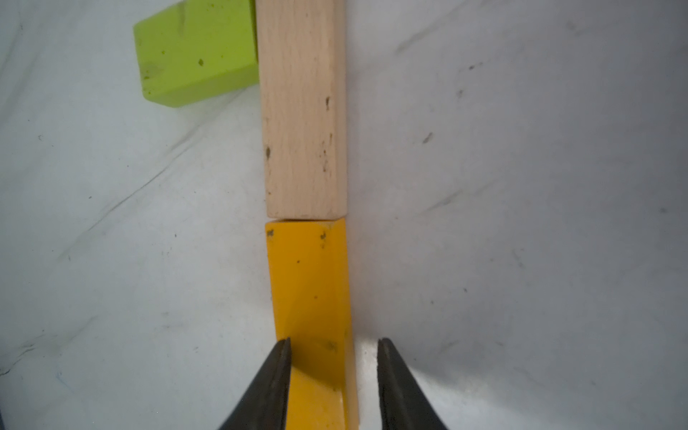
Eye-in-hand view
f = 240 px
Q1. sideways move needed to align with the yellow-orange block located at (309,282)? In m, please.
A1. 0.010 m left.

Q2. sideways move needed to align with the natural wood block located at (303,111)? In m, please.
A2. 0.011 m left.

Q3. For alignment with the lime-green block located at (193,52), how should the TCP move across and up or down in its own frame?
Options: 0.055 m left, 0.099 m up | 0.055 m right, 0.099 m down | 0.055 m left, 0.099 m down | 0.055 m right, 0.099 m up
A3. 0.055 m left, 0.099 m up

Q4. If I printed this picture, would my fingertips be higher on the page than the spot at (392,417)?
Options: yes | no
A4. yes

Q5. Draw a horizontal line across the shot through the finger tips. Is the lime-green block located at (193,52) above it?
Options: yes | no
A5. yes

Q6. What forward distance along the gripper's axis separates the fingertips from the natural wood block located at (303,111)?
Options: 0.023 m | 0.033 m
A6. 0.023 m

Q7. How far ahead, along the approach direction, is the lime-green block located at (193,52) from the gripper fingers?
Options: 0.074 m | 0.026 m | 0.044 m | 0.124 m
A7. 0.044 m

